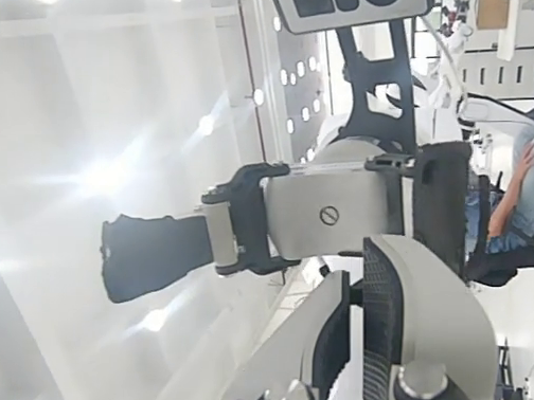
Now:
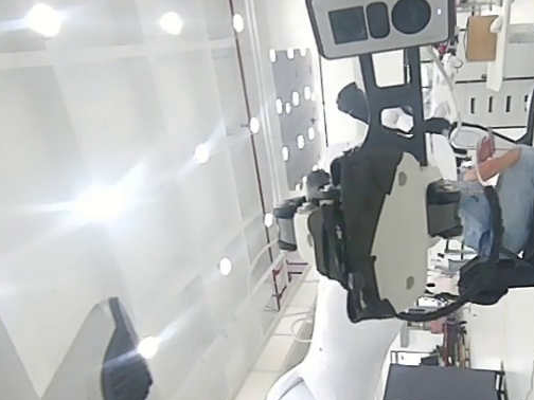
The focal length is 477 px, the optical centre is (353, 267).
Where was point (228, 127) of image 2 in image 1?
[232, 99]
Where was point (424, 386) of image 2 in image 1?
hidden
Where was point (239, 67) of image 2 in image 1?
[243, 36]
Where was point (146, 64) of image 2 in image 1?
[148, 32]
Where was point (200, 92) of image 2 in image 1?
[204, 62]
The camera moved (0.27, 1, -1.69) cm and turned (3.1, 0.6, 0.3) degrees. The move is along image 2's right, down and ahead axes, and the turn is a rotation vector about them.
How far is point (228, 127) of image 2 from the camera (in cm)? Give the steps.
Same point in image 1: (232, 99)
Lens distortion: small
Without the rotation = (232, 99) rotated by (-3.1, -0.6, -0.3) degrees = (228, 128)
Shift in y = 128 − 127 = 1 px, too small to triangulate
Depth ≈ 659.3 cm
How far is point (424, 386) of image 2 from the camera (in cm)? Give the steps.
Same point in image 1: hidden, so can't triangulate
Depth ≈ 487.8 cm
